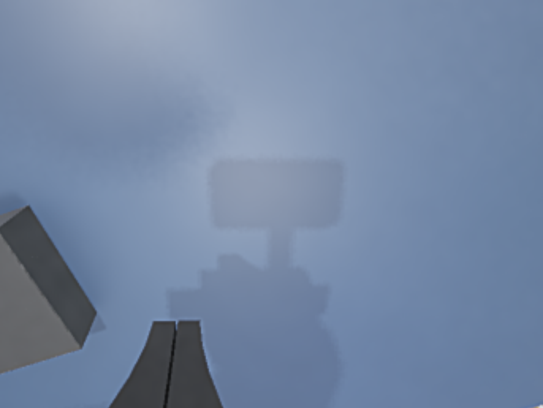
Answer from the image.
Operator: When you look at this photo, can you tell me which of the two, the surface at x=516, y=247 or the surface at x=86, y=375, is positioned farther away from the camera that took it?
Robot: the surface at x=516, y=247
Operator: Estimate the camera's range to the surface at x=187, y=294.
Robot: 23.9 centimetres
Operator: From the surface at x=249, y=162, how far is the surface at x=516, y=247?
Robot: 22.6 centimetres
Operator: Please report the distance between the lens and the surface at x=249, y=162.
Robot: 21.5 centimetres
